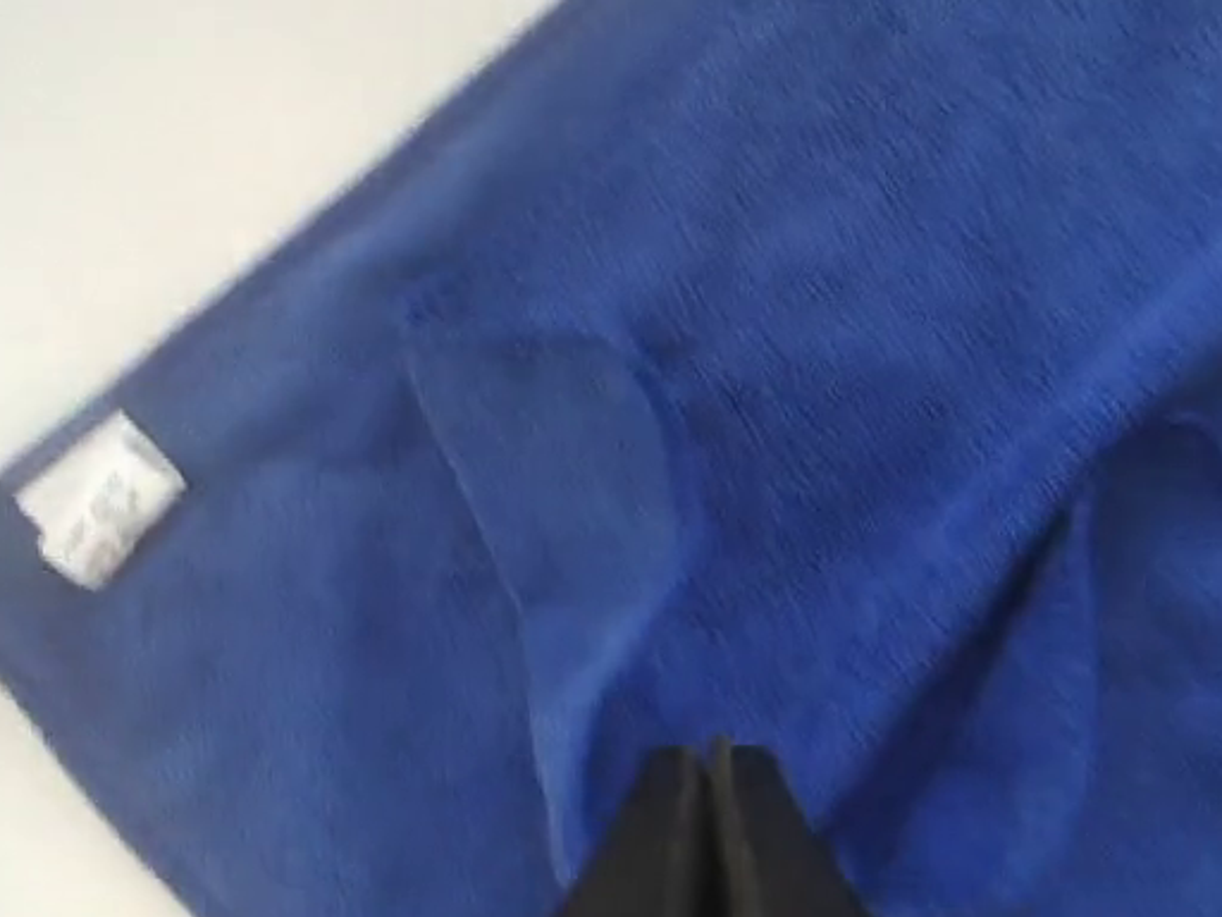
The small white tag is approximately 2.3 cm in width.
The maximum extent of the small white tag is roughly 3.2 cm.
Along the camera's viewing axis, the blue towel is 23.4 cm out.
